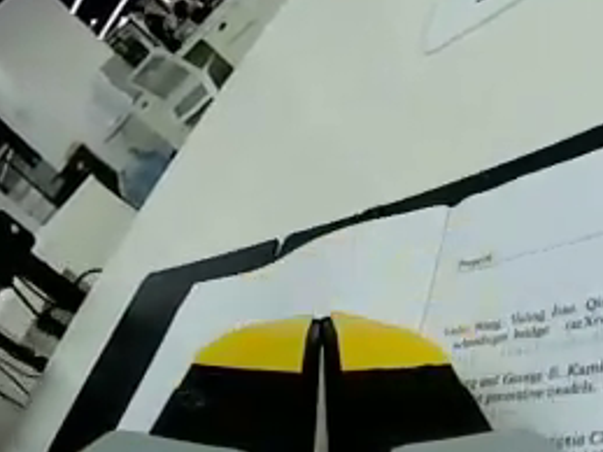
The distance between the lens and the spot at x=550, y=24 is 17.4 cm.
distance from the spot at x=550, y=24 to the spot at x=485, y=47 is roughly 3.8 cm
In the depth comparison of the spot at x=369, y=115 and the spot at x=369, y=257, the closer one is the spot at x=369, y=257.
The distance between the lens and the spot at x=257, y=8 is 238.7 cm.
